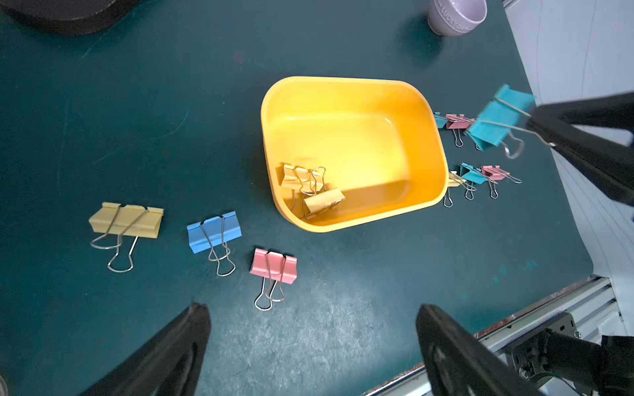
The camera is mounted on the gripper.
distance camera the blue clip at x=210, y=227
I need it in inches. Number only.

9.3

How far from the camera would you say the pink binder clip at x=274, y=266 is? I need it in inches. Number only.

9.8

Measure how far the yellow clip at x=144, y=228 is from the gripper's fingertips. I need it in inches. Number only.

7.8

